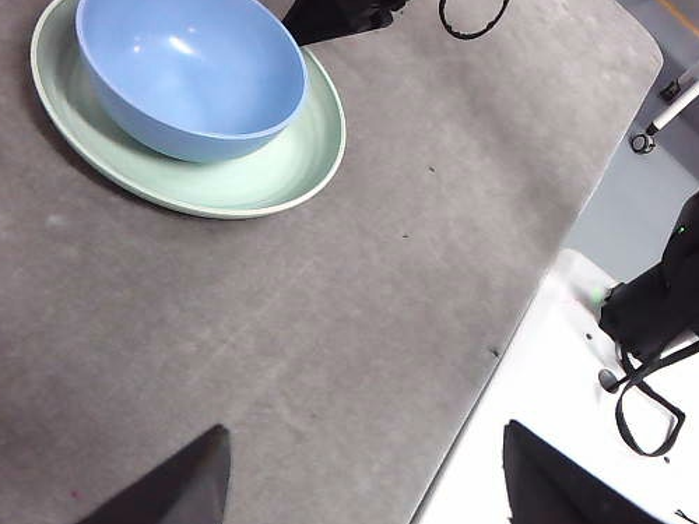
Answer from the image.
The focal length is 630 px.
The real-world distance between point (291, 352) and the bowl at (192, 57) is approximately 22.6cm.
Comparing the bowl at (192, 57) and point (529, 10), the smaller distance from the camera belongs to the bowl at (192, 57).
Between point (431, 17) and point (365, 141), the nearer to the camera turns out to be point (365, 141).
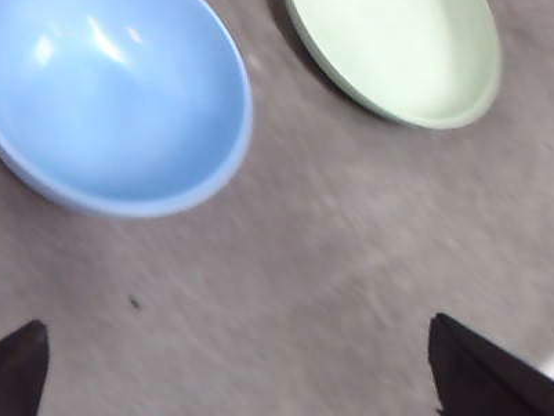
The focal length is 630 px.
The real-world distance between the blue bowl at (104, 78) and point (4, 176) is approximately 7.5cm.
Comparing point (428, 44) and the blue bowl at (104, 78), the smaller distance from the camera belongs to the blue bowl at (104, 78).
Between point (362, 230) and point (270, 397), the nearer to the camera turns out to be point (270, 397).
